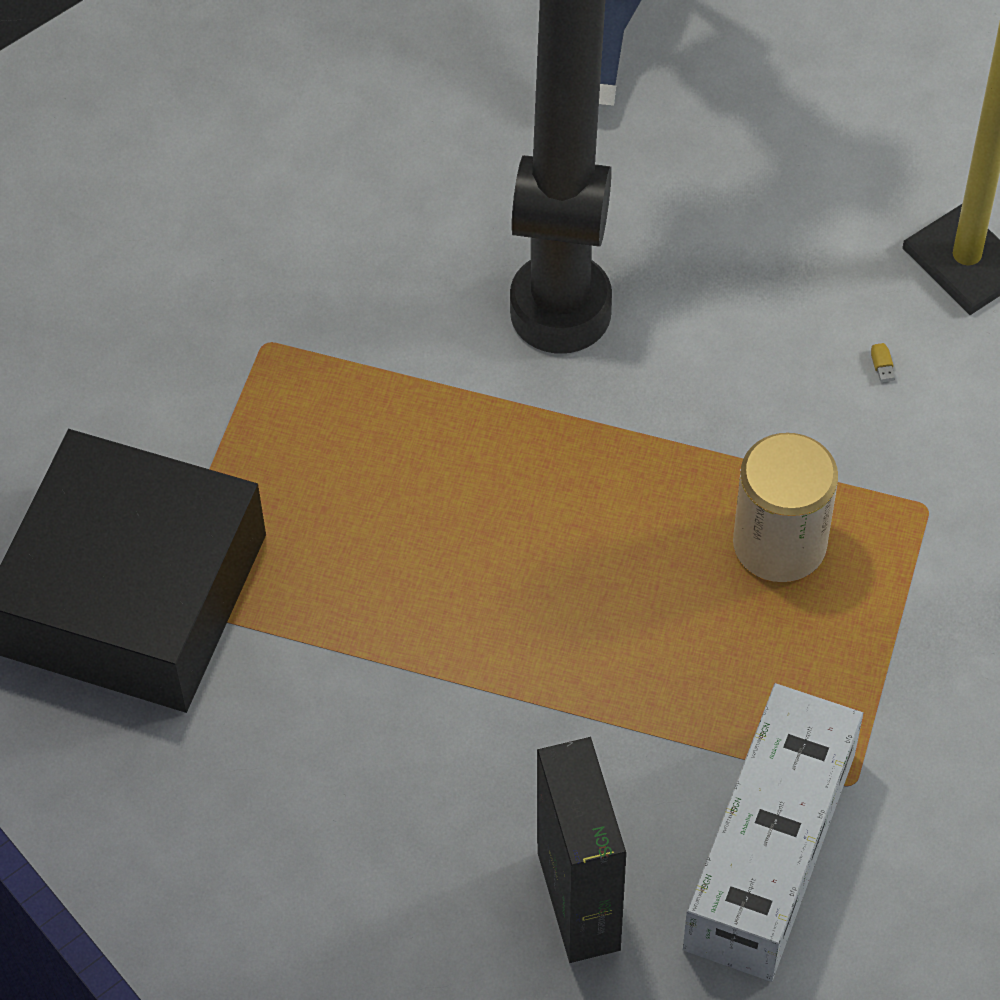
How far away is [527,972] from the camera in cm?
210.4

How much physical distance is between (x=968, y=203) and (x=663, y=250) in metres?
0.262

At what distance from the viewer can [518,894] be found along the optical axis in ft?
7.007

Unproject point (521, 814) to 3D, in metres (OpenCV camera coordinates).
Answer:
(0.016, 0.236, 2.169)

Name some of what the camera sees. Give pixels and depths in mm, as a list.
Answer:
- box (580, 849): 1965 mm

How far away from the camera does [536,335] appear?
2.368m

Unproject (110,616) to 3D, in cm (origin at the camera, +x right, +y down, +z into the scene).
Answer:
(-29.2, 8.7, 217.1)

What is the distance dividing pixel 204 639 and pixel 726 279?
1.809ft

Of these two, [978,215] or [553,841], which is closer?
[553,841]

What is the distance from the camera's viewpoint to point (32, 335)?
7.883 feet

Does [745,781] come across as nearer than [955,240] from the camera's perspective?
Yes

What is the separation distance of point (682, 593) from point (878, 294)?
1.095 ft

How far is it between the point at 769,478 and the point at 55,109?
0.755 meters

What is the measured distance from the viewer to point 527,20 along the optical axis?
257.3 cm

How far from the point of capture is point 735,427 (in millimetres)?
2347

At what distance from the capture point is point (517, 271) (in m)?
2.392

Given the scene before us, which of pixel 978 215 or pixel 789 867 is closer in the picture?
pixel 789 867

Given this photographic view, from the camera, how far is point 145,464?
2.240 metres
